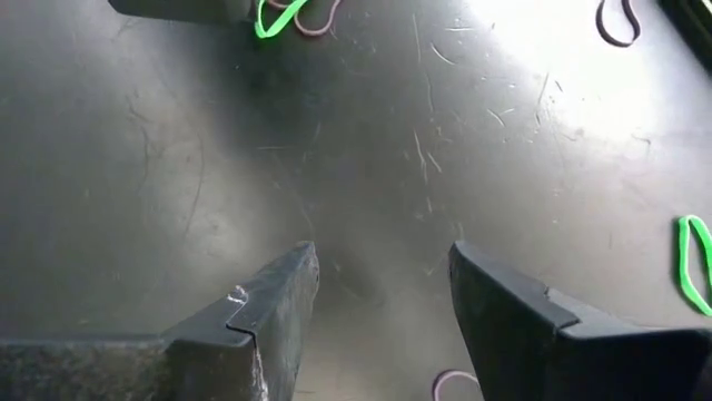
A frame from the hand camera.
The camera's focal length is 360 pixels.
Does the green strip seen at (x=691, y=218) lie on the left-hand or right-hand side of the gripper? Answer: From what I can see, right.
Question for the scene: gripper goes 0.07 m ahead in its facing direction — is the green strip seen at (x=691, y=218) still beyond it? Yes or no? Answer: yes
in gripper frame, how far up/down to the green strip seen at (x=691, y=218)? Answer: Shift 0.060 m down.
